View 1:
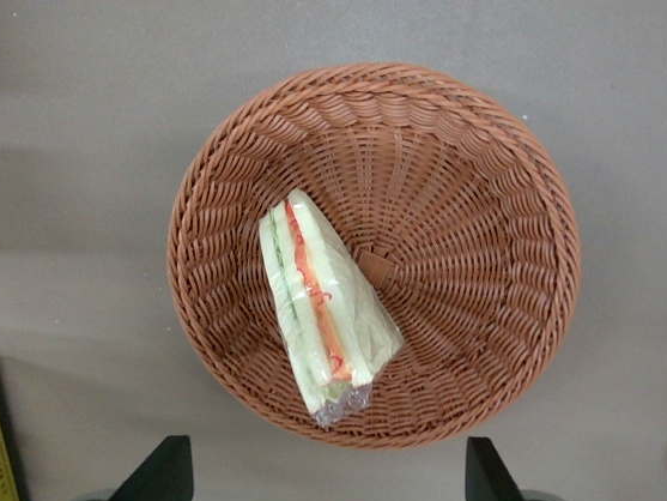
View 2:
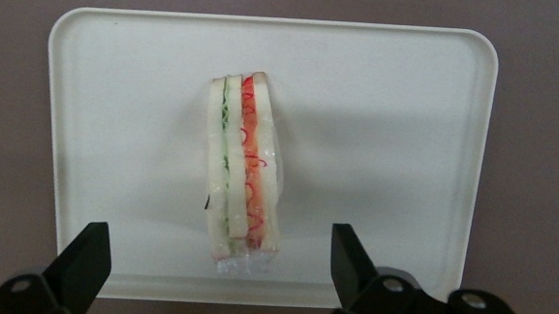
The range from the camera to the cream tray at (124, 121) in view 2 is 33.4 cm.
